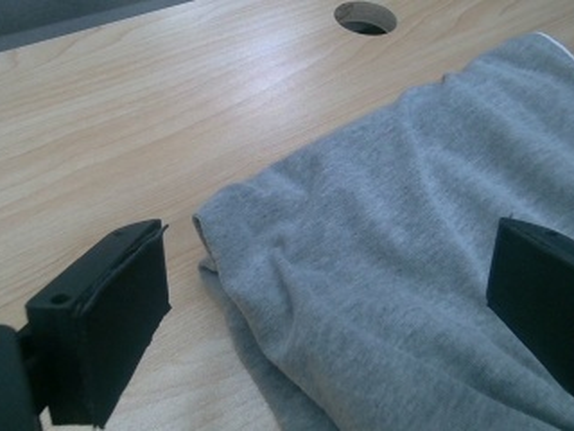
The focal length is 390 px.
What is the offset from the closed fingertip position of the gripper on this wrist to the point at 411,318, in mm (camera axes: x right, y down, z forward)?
(32, 27, 14)

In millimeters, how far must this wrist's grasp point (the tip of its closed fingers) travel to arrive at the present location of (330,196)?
45

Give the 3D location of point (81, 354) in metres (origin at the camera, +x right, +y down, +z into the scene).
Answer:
(-0.034, 0.023, 0.064)

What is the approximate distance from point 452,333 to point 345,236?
1.98 inches

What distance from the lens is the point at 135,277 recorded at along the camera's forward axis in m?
0.082

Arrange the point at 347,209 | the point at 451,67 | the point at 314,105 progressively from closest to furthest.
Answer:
the point at 347,209 → the point at 314,105 → the point at 451,67

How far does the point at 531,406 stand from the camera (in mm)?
106

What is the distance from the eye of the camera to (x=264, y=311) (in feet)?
0.432

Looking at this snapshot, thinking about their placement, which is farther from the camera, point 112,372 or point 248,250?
point 248,250

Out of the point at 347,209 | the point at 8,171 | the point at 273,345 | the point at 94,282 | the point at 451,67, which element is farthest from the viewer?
the point at 451,67

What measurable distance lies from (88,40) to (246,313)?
234 millimetres

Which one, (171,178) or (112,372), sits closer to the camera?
(112,372)

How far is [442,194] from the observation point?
0.158m

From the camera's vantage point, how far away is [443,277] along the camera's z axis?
144 mm

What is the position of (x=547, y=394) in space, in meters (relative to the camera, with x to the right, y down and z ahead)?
(0.073, 0.050, 0.108)

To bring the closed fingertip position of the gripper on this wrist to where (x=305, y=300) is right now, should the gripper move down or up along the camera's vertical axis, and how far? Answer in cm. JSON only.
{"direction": "down", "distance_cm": 2.1}

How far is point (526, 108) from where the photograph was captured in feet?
0.566

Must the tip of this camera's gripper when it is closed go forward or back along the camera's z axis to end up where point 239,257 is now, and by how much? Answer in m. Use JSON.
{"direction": "forward", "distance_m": 0.028}

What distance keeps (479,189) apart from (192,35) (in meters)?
0.220

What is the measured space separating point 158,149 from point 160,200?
0.034 m

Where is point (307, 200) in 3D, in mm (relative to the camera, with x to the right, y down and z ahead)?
(8, -6, 158)

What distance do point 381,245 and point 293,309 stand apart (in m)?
0.044

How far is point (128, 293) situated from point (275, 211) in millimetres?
84

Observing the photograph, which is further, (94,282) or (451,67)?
(451,67)

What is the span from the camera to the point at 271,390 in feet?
0.471

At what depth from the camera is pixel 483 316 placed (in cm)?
13.7

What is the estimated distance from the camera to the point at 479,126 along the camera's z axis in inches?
6.68
